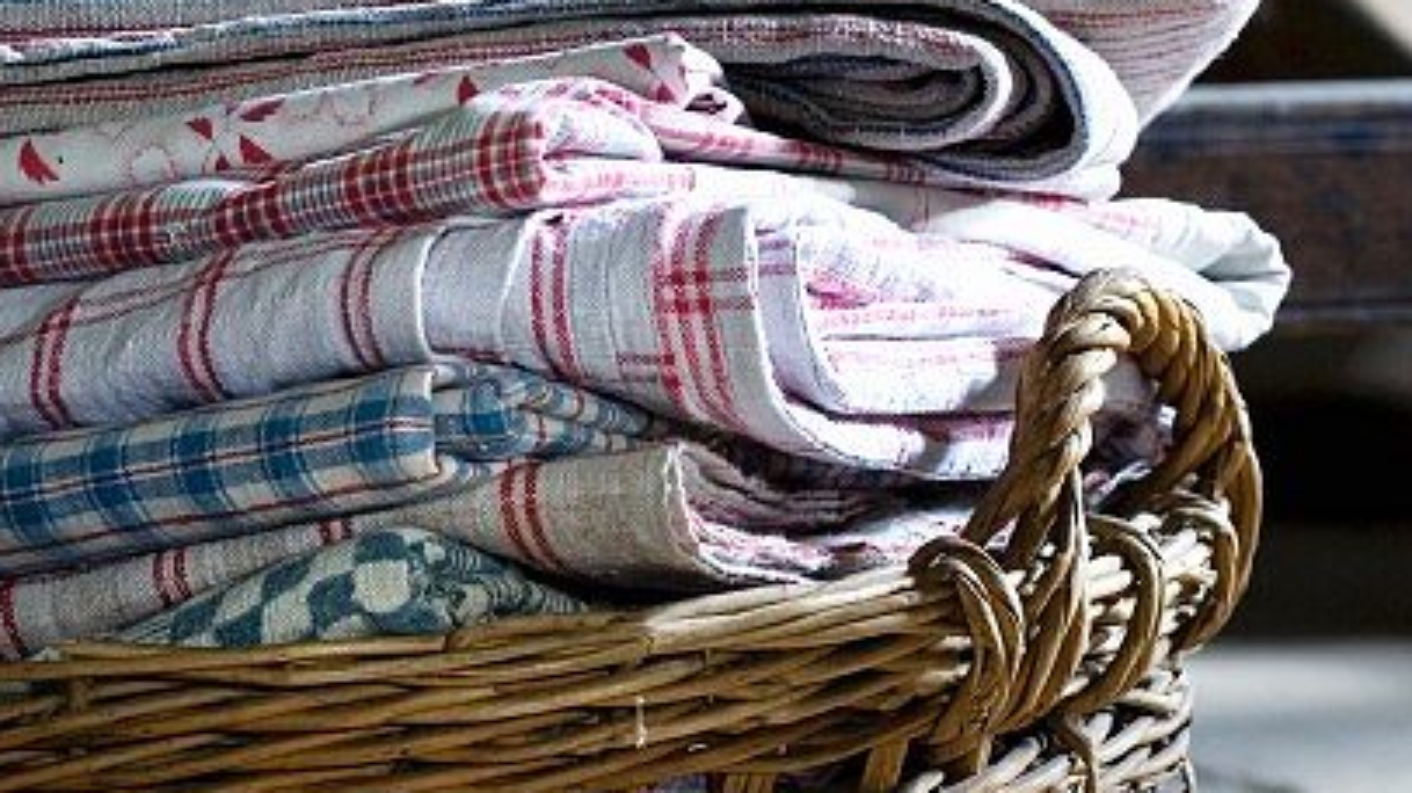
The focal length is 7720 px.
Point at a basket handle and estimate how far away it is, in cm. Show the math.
Position in the image: (1062, 460)
Opposite edges: (1027, 721), (1159, 290)
Apparent size = sqrt((1159 - 1027)^2 + (721 - 290)^2) = 451 px
Actual size ≈ 10.7 cm
Distance from the camera = focal length * actual size / apparent size = 7720 * 10.7 / 451 = 183.2 cm
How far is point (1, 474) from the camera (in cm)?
180.6
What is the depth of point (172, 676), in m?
1.764
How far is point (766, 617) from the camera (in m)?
1.783
